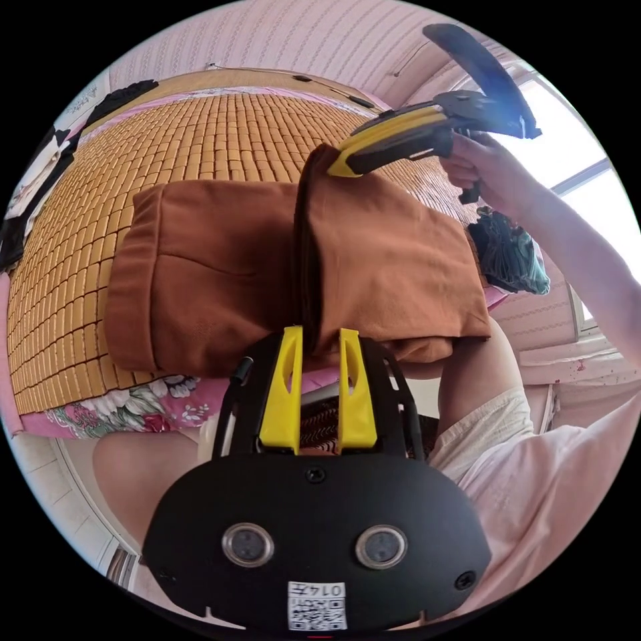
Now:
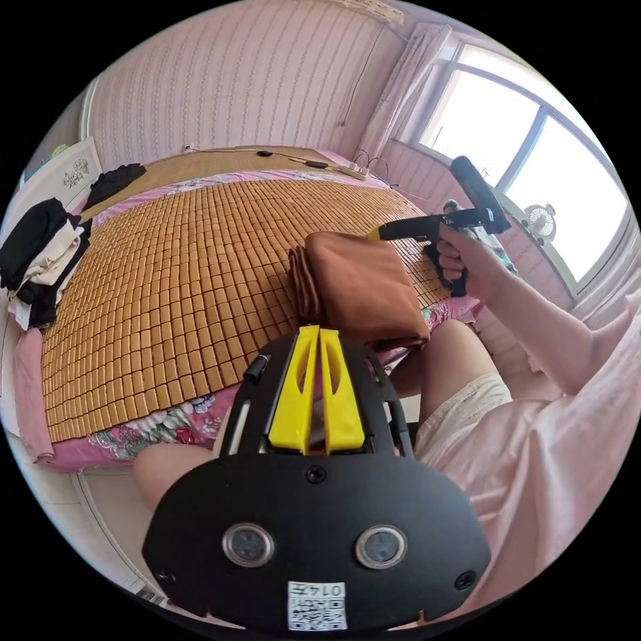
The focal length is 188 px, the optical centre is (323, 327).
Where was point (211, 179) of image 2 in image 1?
[235, 89]
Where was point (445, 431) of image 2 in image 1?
[470, 442]
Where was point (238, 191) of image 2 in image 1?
[267, 102]
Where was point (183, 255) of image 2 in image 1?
[181, 158]
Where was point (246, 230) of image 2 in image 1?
[273, 140]
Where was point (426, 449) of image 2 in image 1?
[447, 458]
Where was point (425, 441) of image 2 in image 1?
[447, 449]
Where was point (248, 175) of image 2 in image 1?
[281, 91]
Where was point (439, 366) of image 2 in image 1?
[470, 365]
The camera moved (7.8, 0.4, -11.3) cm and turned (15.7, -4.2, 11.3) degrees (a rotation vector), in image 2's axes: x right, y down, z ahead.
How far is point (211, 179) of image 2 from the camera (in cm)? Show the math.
Same point in image 1: (235, 89)
Lens distortion: too large to triangulate
Depth ≈ 64.6 cm
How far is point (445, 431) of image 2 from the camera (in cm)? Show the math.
Same point in image 1: (470, 442)
Lens distortion: too large to triangulate
Depth ≈ 25.3 cm
